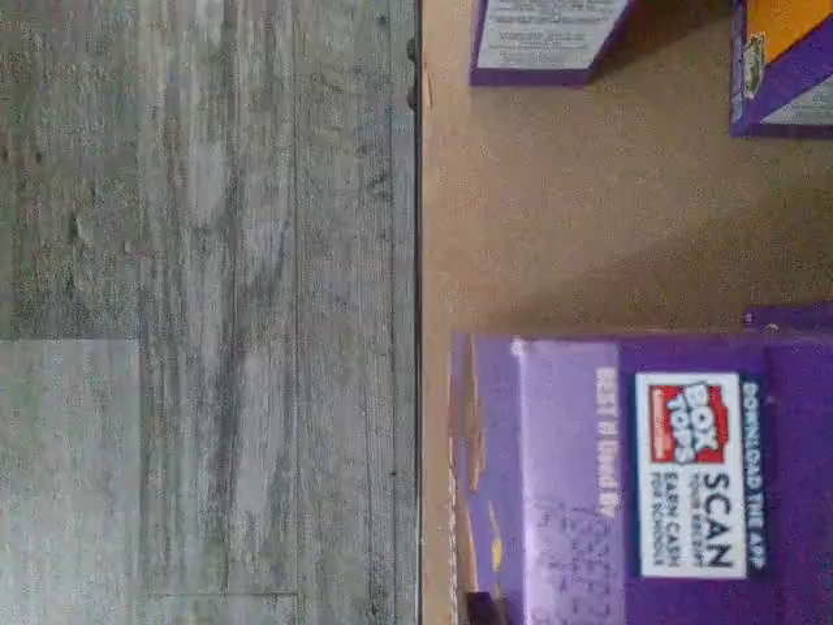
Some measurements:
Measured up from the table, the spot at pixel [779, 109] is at 1.6 inches.
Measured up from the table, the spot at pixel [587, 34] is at 2.2 inches.
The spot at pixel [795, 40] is 2.3 inches above the table.
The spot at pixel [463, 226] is 0.0 inches above the table.
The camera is 12.5 inches above the table.
